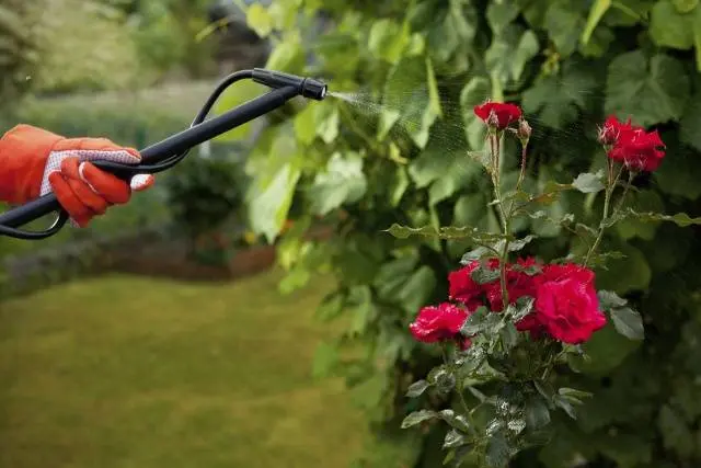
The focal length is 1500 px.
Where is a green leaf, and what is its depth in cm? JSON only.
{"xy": [444, 232], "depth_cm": 177.4}
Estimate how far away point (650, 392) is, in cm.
260.7
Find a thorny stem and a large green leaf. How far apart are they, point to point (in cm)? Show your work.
Thorny stem: at (503, 215), depth ≈ 180.1 cm
Large green leaf: at (410, 100), depth ≈ 250.0 cm
Offset across the image ≈ 21.7 cm
Depth offset = 250.0 - 180.1 = 69.9 cm
Distance = sqrt(offset across the image^2 + depth offset^2) = sqrt(21.7^2 + 69.9^2) = 73.2 cm
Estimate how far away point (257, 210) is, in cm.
268.7
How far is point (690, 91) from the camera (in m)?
2.345
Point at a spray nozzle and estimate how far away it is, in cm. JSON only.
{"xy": [290, 81], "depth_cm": 167.2}
